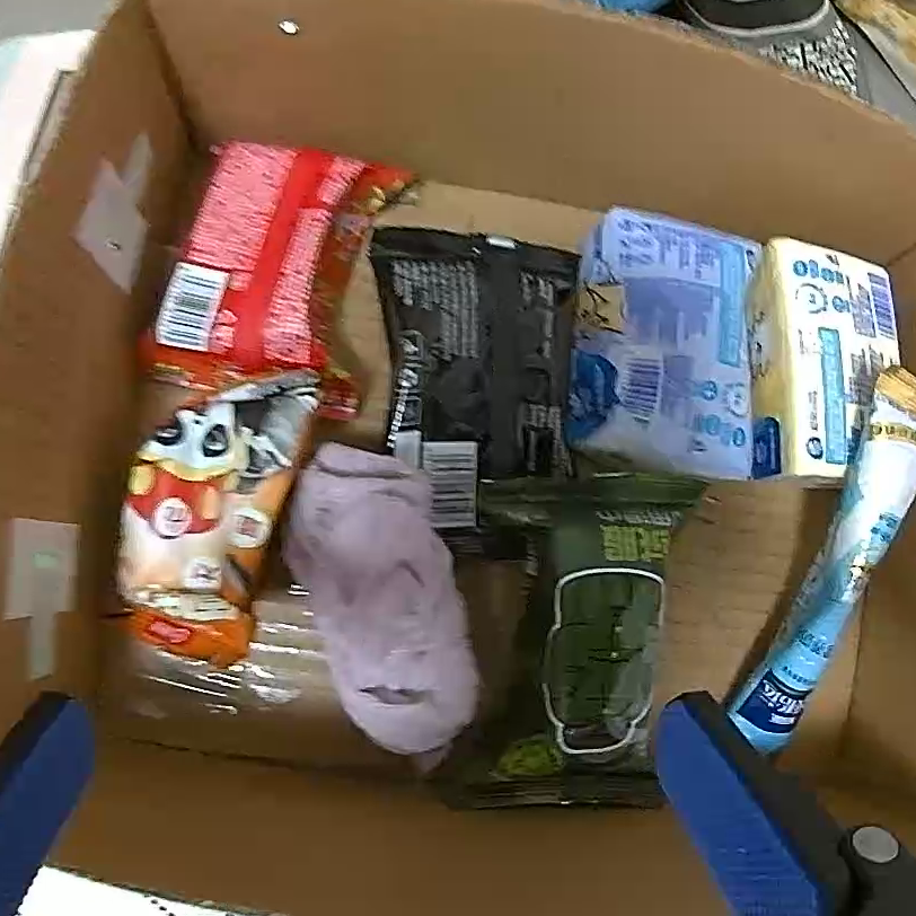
Question: Trading the positions of the red pack seen at (281, 228) and the blue tissue pack seen at (662, 396), which of them, the blue tissue pack seen at (662, 396) or the red pack seen at (281, 228), moves to the left?
Answer: The blue tissue pack.

Question: If a spotlight crossed the photo starting at the right edge, would it light the red pack seen at (281, 228) after or before lighting the centre?
Answer: After.

Question: If I flick the blue tissue pack seen at (662, 396) sideways toward whichever left-or-right border of the image is closest, does it go left or right?
Answer: Right.

